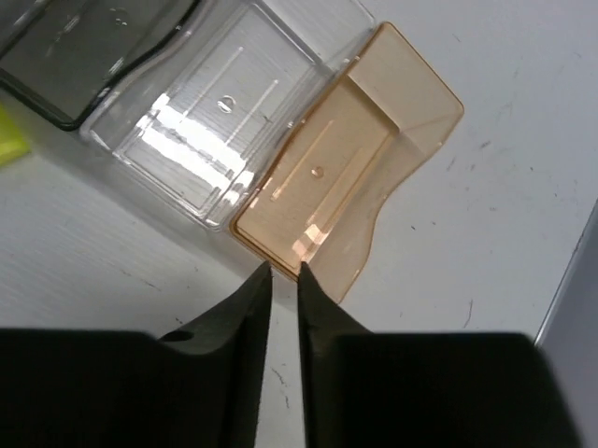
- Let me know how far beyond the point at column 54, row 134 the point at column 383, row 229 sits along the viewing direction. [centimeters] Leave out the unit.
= 8.3
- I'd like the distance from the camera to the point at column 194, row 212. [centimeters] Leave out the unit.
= 24.6
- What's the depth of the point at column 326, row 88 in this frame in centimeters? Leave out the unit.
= 27.6
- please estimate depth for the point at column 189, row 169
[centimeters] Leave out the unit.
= 24.3
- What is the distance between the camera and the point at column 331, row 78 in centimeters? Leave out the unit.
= 27.7
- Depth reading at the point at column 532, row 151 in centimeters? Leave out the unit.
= 35.6
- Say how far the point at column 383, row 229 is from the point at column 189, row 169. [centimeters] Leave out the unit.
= 15.7
